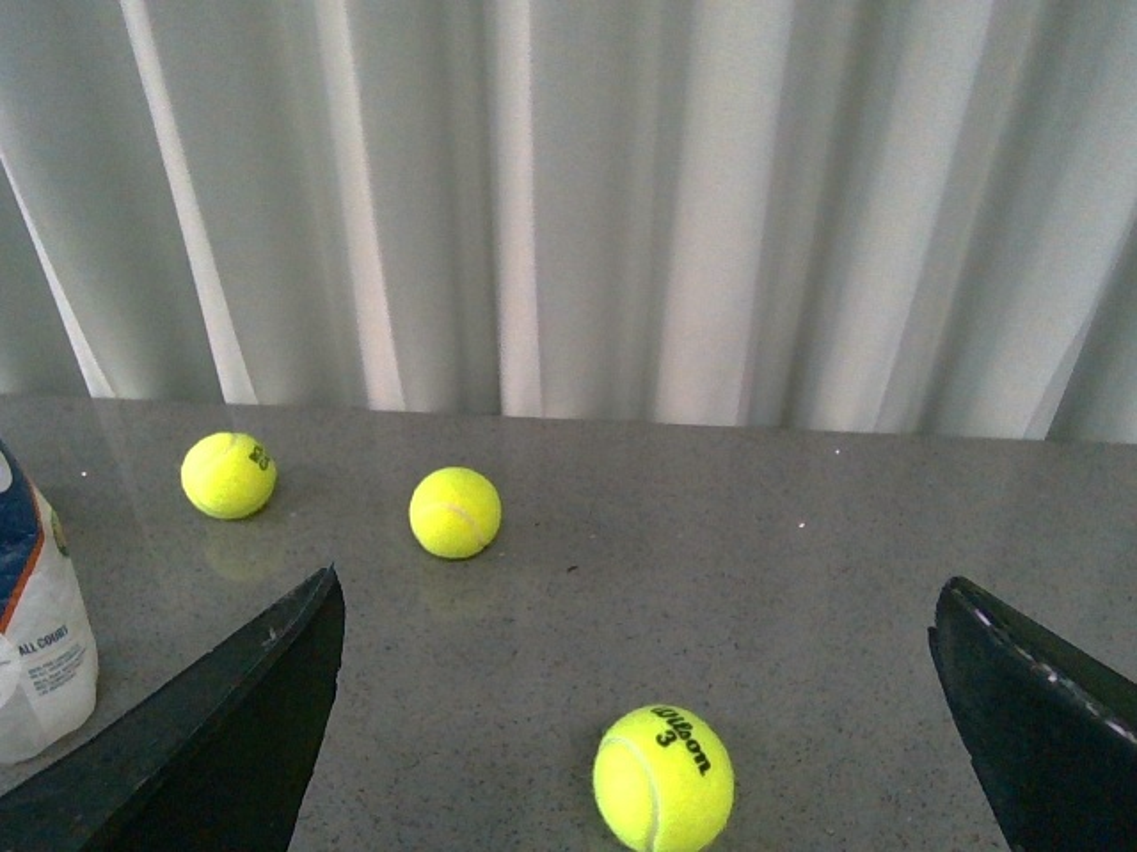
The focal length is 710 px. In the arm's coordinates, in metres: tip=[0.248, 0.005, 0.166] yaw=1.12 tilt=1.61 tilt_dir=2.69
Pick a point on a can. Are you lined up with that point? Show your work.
Can: pixel (39, 622)
Where the gripper would land, going straight down: below the picture
Error right in the picture ≈ -0.281 m
Error up in the picture ≈ 0.192 m
Picture right, in the arm's axes = (cos(yaw), sin(yaw)) = (cos(1.12), sin(1.12)) = (0.436, 0.900)
Picture up, in the arm's axes = (-sin(yaw), cos(yaw)) = (-0.900, 0.436)
Move = error right * picture right + error up * picture up = -0.281 * (0.436, 0.900) + 0.192 * (-0.900, 0.436) = (-0.295, -0.169) m
New position = tip + move = (0.248, 0.005) + (-0.295, -0.169) = (-0.047, -0.164) m
Length of the move = sqrt((-0.295)^2 + (-0.169)^2) = 0.340 m
Lined up (within 0.02 m)? 0.340 >= 0.02, so no
